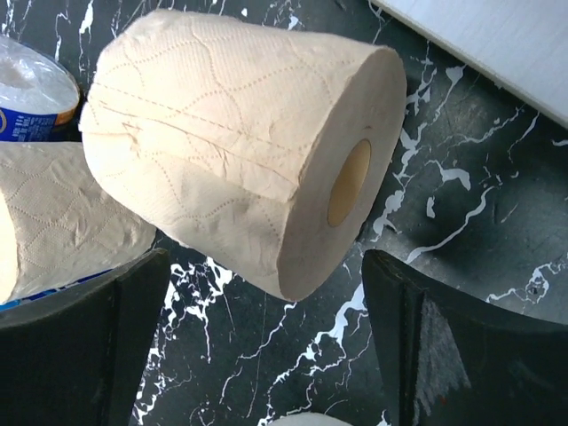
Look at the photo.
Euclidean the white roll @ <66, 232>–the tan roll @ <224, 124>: 180 mm
